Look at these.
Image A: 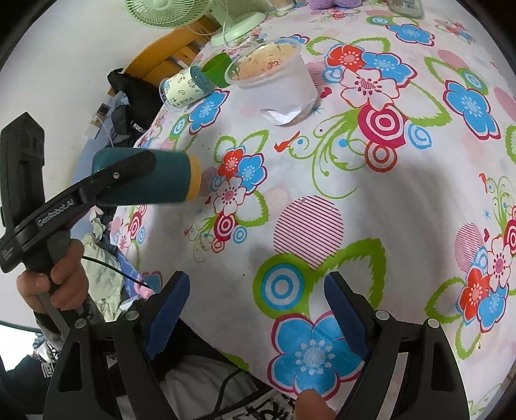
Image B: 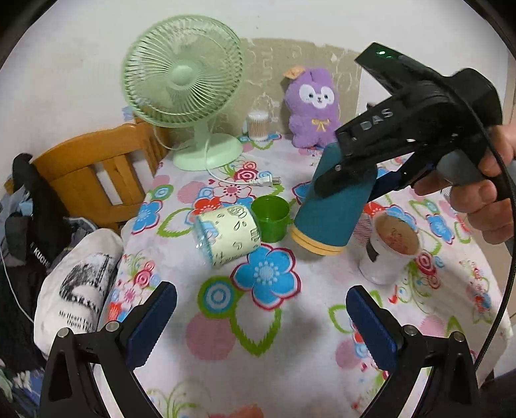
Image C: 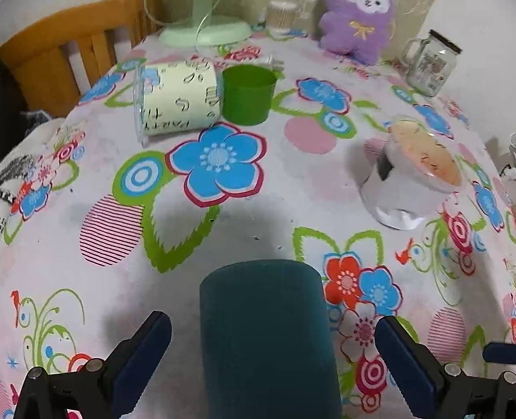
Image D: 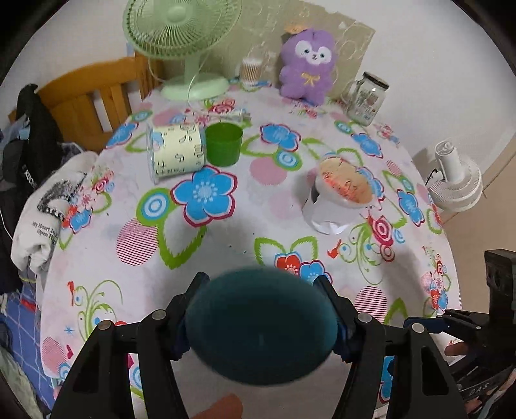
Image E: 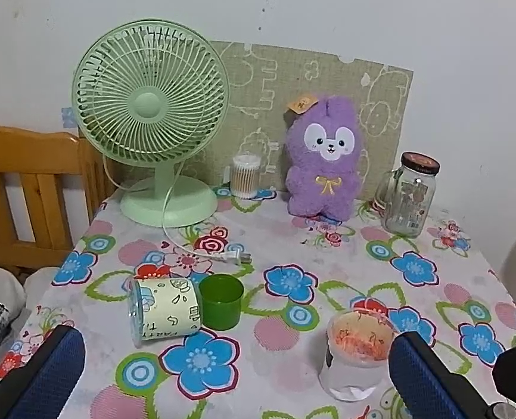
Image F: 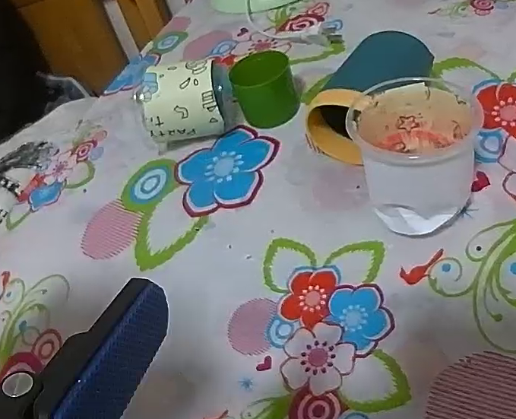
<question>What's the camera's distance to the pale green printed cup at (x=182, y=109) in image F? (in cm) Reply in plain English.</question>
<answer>Its depth is about 36.1 cm.</answer>
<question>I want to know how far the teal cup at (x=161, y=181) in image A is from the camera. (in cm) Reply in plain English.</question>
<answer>15.0 cm or so.</answer>
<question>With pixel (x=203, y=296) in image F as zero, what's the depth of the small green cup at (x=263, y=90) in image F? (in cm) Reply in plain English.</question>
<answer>Around 6.0 cm deeper.</answer>
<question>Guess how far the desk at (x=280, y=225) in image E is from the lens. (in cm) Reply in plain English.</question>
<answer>That's 62.2 cm.</answer>
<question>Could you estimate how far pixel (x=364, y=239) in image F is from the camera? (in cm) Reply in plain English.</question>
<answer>It's roughly 28.8 cm from the lens.</answer>
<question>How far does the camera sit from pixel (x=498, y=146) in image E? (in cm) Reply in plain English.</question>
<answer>Depth: 70.1 cm.</answer>
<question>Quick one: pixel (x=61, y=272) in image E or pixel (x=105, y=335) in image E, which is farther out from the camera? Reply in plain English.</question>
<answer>Probably pixel (x=61, y=272) in image E.</answer>
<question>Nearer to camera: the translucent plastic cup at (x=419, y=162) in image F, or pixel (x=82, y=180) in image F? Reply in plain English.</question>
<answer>Pretty sure it's the translucent plastic cup at (x=419, y=162) in image F.</answer>
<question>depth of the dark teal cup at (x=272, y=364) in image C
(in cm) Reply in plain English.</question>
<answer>Roughly 7.9 cm from the viewpoint.</answer>
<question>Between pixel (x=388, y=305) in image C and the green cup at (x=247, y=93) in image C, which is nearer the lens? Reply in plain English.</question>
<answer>Pixel (x=388, y=305) in image C sits closer.</answer>
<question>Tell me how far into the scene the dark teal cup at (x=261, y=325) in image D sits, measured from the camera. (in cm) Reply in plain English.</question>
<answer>Roughly 7.4 cm.</answer>
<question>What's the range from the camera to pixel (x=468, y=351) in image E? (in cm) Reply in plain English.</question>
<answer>Approximately 39.4 cm.</answer>
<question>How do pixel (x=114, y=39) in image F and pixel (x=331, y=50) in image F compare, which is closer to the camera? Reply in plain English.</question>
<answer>Pixel (x=331, y=50) in image F, by the look of it.</answer>
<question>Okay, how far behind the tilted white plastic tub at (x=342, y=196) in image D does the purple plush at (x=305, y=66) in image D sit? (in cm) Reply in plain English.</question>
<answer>by 16.5 cm</answer>
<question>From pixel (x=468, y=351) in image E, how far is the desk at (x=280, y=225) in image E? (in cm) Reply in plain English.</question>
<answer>It's about 36.4 cm.</answer>
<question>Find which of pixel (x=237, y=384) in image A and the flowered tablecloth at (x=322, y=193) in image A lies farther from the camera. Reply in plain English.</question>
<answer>I think pixel (x=237, y=384) in image A.</answer>
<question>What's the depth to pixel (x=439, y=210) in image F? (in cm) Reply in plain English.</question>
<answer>The camera is 25.1 cm from pixel (x=439, y=210) in image F.</answer>
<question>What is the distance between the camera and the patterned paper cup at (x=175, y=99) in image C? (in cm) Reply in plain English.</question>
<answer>Its depth is about 16.9 cm.</answer>
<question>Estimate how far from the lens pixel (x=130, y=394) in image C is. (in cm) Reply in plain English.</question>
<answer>Around 5.9 cm.</answer>
